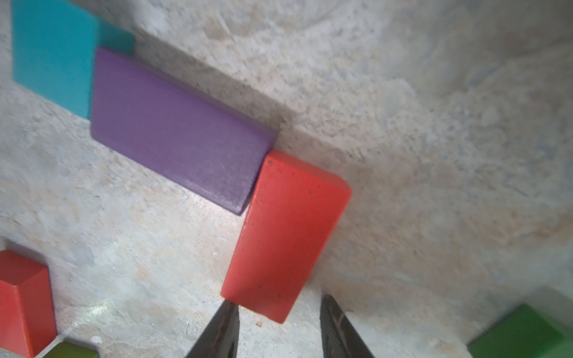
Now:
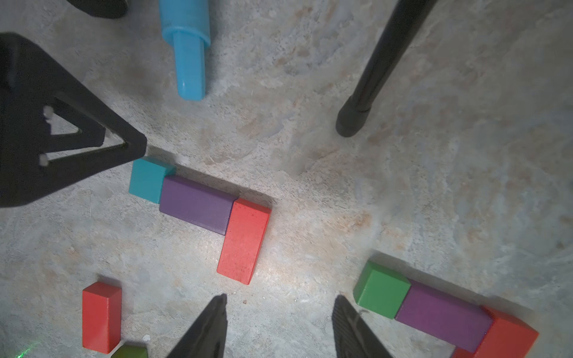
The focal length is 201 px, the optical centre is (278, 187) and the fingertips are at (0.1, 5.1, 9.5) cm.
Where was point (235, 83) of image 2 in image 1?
out of view
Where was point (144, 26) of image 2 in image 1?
out of view
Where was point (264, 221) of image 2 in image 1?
[334, 208]
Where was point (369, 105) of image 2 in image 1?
out of view
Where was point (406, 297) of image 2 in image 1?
out of view
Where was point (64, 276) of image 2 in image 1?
out of view
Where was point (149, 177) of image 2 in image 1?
[61, 43]
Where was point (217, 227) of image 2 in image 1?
[224, 196]
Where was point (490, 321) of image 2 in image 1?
out of view
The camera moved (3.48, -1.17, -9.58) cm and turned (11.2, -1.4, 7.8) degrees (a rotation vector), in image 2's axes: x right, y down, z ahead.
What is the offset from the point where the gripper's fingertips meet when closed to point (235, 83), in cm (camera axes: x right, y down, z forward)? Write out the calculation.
Match in image 1: out of view, so can't triangulate
Estimated depth ≈ 16.2 cm
Right of the camera ≈ -3.5 cm
Down from the camera ≈ -7.8 cm
Offset = (right, down, depth) - fingertips = (-3.5, -7.8, 16.2) - (0.1, 5.1, 9.5) = (-3.6, -12.9, 6.7) cm
If I closed now, would that point be between the fingertips? no
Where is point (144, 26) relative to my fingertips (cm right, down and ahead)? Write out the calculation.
Match in image 1: out of view, so can't triangulate
Estimated depth ≈ 16.4 cm
Right of the camera ≈ -10.9 cm
Down from the camera ≈ -12.3 cm
Offset = (right, down, depth) - fingertips = (-10.9, -12.3, 16.4) - (0.1, 5.1, 9.5) = (-11.0, -17.4, 6.9) cm
If I closed now, would that point be between the fingertips? no
